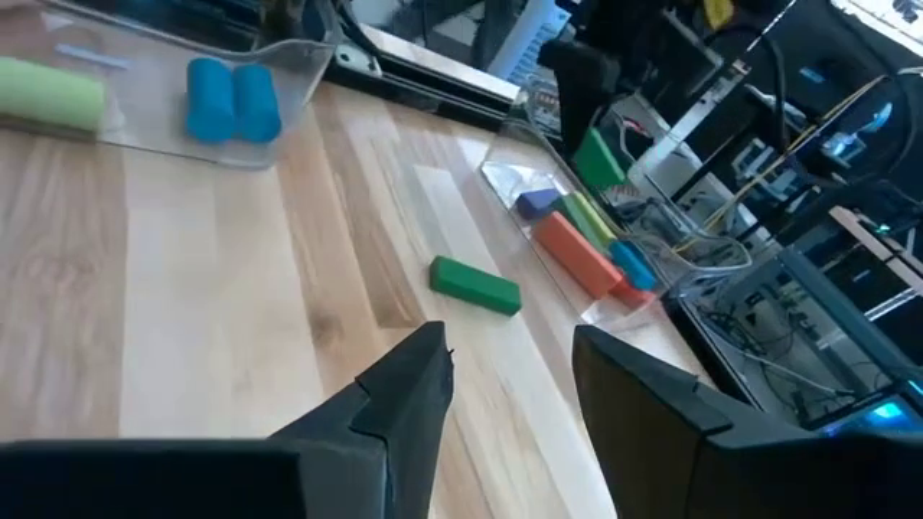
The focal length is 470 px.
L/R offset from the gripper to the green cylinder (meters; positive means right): -0.232
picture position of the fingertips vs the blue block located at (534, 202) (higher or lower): lower
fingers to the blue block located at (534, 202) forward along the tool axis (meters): 0.379
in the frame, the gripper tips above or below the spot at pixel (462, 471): above
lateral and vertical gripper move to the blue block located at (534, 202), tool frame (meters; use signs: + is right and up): +0.056, -0.057
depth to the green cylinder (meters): 0.244
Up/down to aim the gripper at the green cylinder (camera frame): up
